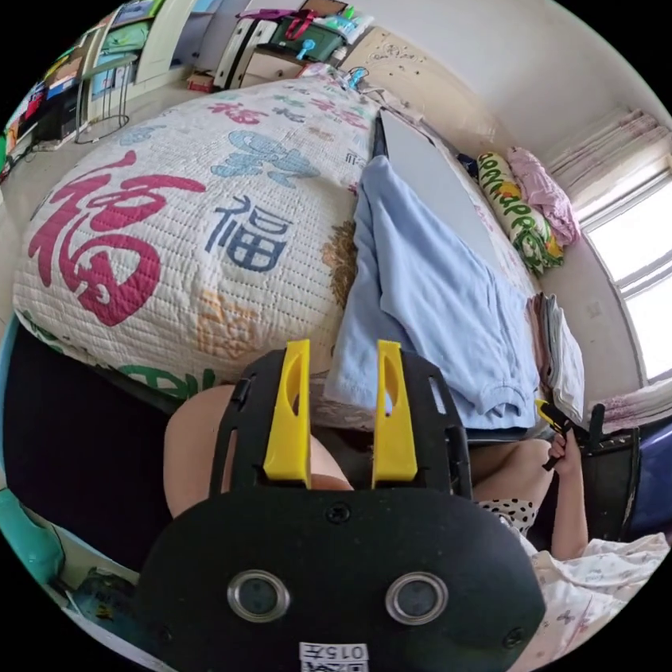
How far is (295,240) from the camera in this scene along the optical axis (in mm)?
352

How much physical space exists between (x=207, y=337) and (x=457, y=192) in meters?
1.398

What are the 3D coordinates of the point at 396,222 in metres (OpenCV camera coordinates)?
(0.144, -0.274, 0.487)

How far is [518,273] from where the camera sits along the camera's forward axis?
4.351ft

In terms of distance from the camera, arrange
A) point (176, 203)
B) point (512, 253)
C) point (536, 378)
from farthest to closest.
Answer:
point (512, 253), point (536, 378), point (176, 203)

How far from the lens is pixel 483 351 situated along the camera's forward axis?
0.509 metres

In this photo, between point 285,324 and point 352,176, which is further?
point 352,176

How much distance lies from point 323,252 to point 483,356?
46.5cm

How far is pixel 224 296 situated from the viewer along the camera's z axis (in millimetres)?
281

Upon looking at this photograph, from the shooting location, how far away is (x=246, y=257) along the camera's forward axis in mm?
303

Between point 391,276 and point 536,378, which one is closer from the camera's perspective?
point 391,276

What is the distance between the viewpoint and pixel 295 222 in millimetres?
374

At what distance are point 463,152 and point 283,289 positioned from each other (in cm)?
375.4

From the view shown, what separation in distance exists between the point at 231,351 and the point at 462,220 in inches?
39.69

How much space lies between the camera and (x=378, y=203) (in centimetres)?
44.9

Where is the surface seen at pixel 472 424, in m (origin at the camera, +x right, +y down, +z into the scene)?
(0.284, 0.184, 0.391)

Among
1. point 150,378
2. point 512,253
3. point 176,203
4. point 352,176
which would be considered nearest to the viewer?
point 176,203

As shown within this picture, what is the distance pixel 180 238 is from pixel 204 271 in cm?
6.3

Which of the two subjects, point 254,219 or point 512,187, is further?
point 512,187

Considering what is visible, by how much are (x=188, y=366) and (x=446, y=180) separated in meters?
1.476

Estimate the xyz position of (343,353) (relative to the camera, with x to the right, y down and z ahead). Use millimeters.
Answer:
(11, 24, 300)

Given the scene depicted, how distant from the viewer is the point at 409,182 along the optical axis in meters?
0.674

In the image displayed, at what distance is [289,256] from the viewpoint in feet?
1.095
